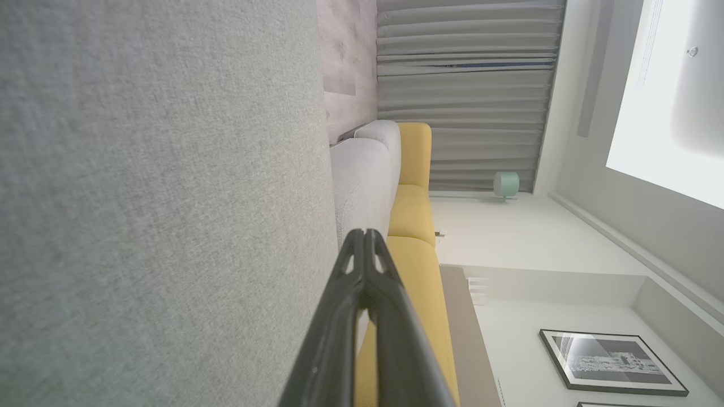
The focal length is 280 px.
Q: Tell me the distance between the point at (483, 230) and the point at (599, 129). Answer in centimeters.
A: About 166.8cm
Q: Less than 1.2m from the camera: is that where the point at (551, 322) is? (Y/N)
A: N
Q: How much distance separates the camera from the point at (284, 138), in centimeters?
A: About 24.7cm
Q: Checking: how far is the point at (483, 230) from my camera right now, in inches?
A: About 101.1in
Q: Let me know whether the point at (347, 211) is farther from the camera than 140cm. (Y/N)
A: N
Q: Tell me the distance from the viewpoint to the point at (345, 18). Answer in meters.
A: About 1.840m
